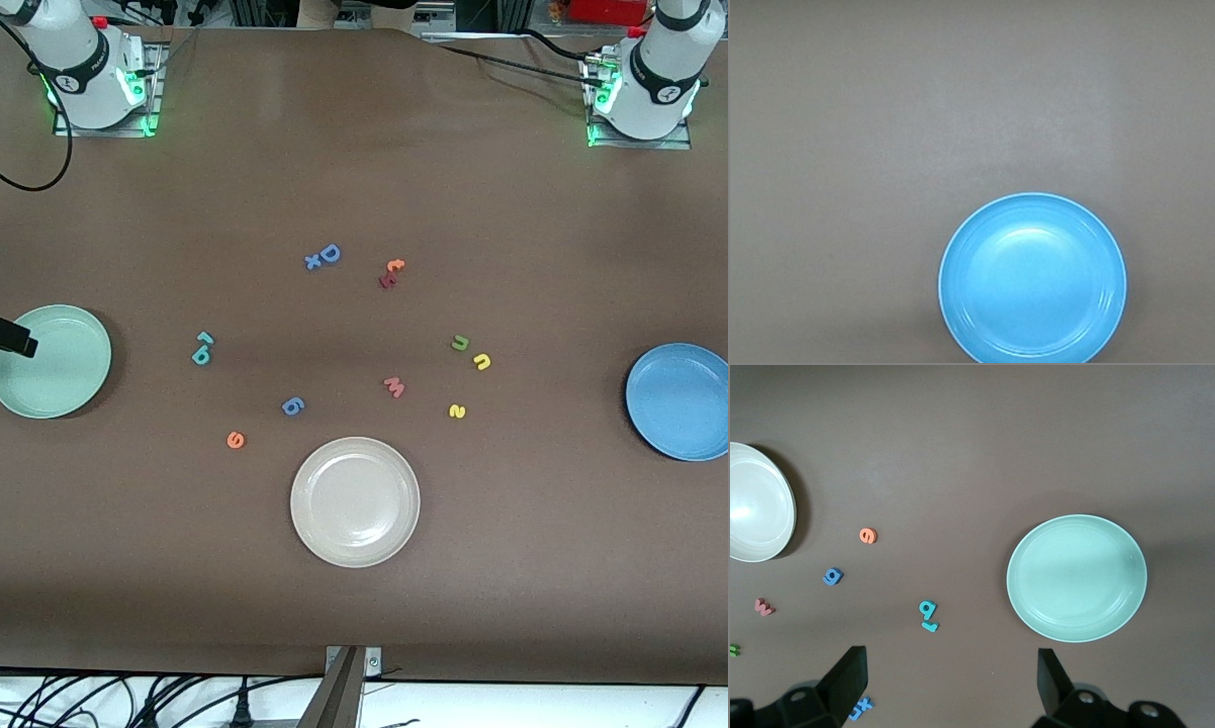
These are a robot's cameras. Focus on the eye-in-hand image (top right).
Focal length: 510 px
Input: Tell me how wide the blue plate at <1032, 285> is. Tell me briefly.
Output: Roughly 19.8 cm.
